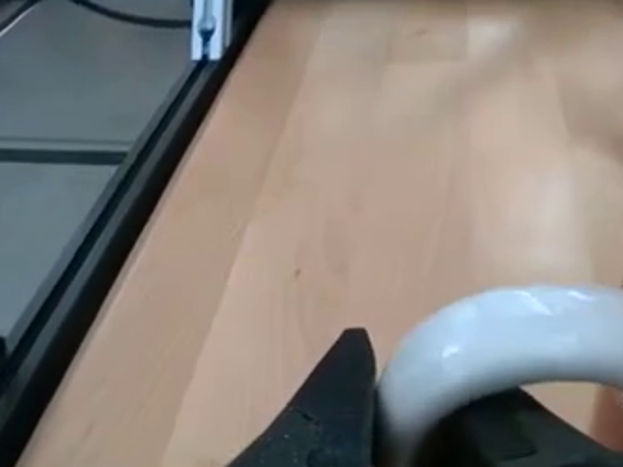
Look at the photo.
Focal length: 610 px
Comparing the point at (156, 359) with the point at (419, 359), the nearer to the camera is the point at (419, 359).
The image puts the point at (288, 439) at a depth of 0.067 meters.
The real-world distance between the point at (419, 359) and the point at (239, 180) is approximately 0.226 meters.
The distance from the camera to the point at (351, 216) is 0.267 meters.
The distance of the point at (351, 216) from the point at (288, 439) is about 0.203 meters.
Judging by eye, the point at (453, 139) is 0.302 meters from the camera.
